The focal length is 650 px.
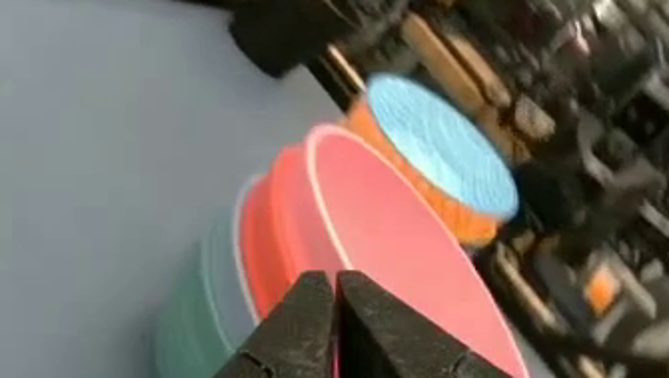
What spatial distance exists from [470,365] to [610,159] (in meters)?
0.585

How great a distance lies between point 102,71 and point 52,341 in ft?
0.709

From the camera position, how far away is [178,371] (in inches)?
9.56

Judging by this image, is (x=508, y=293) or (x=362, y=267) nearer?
(x=362, y=267)

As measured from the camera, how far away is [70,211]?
304 mm

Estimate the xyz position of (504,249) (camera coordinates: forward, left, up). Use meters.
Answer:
(0.791, -0.199, -0.071)

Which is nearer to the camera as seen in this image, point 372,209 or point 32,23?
point 372,209

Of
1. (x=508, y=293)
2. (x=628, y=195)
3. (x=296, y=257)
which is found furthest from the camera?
(x=508, y=293)

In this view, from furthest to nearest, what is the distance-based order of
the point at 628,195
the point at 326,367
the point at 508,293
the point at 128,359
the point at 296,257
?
the point at 508,293
the point at 628,195
the point at 128,359
the point at 296,257
the point at 326,367

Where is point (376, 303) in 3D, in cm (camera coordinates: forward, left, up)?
(9.2, -0.6, -1.6)

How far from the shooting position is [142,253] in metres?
0.326

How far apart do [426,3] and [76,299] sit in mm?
2288

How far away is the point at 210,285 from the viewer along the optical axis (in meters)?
0.237

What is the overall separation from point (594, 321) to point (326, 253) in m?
0.649

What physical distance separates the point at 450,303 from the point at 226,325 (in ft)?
0.458

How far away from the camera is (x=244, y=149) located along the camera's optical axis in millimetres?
504

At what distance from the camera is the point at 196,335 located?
0.780ft

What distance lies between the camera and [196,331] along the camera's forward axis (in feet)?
0.780

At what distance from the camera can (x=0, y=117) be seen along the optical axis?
30.8 centimetres

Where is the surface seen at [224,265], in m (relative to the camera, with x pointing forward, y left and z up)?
(0.235, 0.041, -0.028)

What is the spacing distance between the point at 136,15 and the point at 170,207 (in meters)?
0.215

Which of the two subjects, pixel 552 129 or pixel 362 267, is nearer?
pixel 362 267

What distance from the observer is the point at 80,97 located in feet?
1.225
